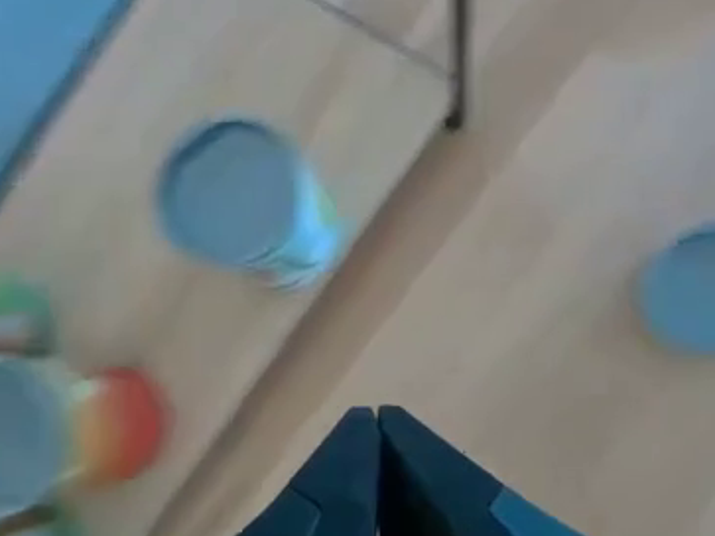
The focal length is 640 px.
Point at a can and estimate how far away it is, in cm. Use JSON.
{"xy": [247, 209], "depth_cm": 26.8}
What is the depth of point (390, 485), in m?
0.085
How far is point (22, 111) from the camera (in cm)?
145.6
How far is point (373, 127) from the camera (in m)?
0.341
